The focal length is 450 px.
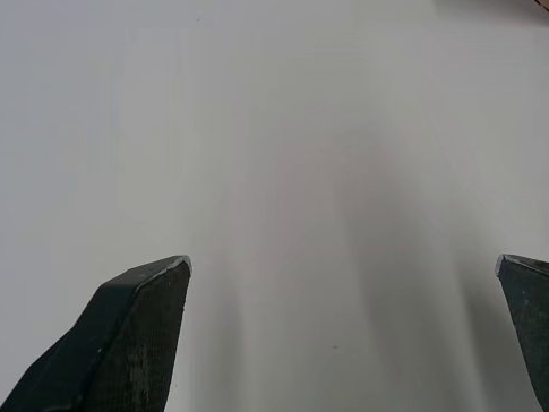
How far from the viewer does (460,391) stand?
4.48 inches

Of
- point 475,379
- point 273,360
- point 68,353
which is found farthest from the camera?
point 273,360

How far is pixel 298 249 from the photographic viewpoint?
14.8cm

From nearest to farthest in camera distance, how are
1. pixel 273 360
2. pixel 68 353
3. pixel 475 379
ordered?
pixel 68 353 < pixel 475 379 < pixel 273 360

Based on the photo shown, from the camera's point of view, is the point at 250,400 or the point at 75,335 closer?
the point at 75,335

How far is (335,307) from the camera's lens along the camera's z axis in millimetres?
136

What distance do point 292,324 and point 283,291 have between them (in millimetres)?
11

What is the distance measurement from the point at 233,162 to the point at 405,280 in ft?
0.256

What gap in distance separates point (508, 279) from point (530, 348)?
0.050ft

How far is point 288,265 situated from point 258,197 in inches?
1.13

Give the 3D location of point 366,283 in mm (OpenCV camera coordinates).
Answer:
(28, 24, 136)

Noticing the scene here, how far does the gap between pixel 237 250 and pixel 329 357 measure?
0.160ft

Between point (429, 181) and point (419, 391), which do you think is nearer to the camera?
point (419, 391)

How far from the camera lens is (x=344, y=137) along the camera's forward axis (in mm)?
160

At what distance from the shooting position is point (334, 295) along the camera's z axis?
0.451 feet

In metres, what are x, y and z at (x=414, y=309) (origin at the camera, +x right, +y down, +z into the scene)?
(0.041, 0.030, 0.127)

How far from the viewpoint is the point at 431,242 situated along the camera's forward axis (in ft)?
0.439

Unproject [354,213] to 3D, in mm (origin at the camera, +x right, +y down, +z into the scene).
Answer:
(27, 3, 147)

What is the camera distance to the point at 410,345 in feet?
0.405

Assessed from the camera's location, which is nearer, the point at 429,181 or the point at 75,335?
the point at 75,335

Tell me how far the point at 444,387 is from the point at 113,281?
3.54 inches

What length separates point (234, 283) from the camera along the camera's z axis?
151mm

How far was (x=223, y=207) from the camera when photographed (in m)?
0.165
